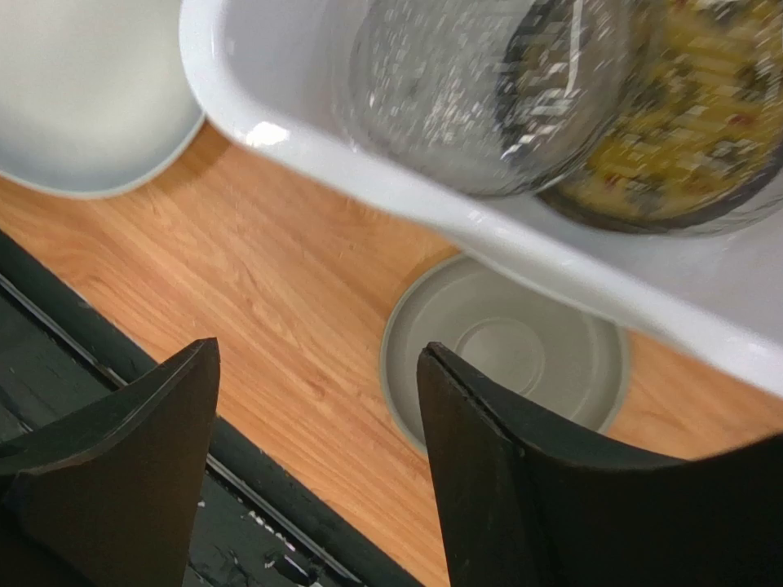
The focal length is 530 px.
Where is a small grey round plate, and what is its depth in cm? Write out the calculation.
Position in the image: (542, 347)
Edge pixels: (381, 359), (624, 333)
Apparent span = √((624 - 381)² + (359 - 333)²) = 244 px
Real span ≈ 14.7 cm
Depth = focal length · real span / apparent span = 530 · 14.7 / 244 = 31.9 cm
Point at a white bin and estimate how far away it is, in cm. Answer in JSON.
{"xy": [735, 294], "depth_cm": 25.8}
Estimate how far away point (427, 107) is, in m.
0.30
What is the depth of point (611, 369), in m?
0.32
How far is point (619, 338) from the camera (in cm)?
31.5
